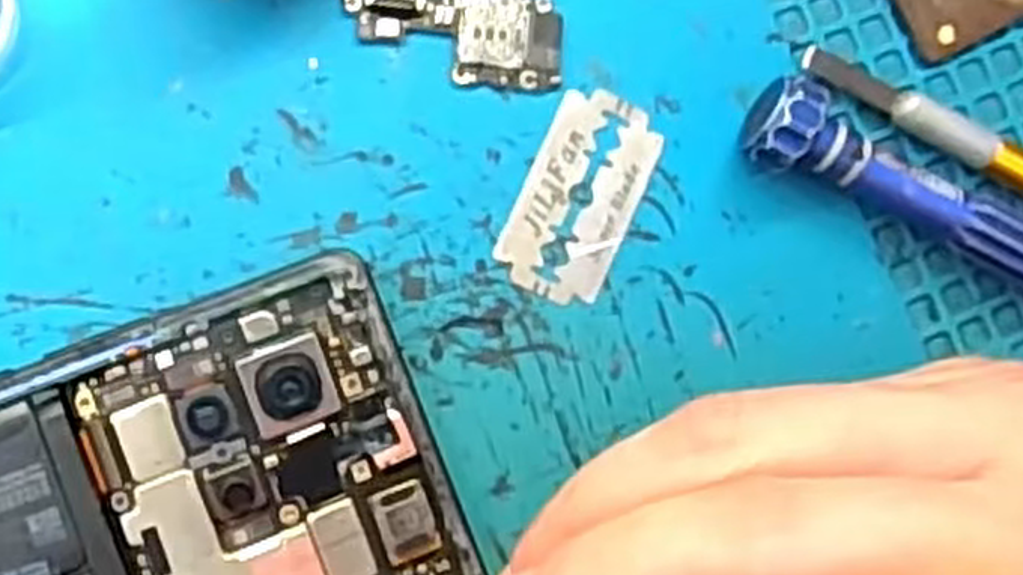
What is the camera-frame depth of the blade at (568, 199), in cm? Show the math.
Opposite edges: (623, 99), (535, 298)
Actual size parallel to the image plane ≈ 4.2 cm
Size in the image = √((623 - 535)² + (298 - 99)²) = 218 px
Focal length ≈ 1160 px
Depth = focal length · actual size / size in the image = 1160 · 4.2 / 218 = 22.3 cm
